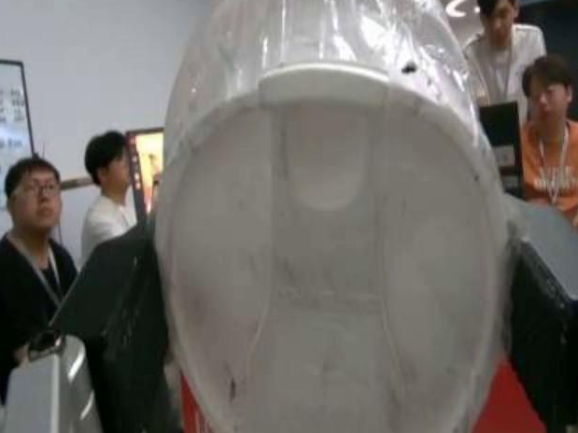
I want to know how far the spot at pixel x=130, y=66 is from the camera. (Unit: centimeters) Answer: 334.1 cm.
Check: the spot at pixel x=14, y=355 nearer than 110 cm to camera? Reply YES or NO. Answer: NO.
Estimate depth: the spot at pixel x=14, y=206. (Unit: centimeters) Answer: 165.7 cm.
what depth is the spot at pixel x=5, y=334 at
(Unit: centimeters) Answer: 157.5 cm.
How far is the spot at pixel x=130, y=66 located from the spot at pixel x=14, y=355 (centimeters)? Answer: 214.9 cm.
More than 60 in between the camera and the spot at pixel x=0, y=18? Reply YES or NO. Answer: YES.
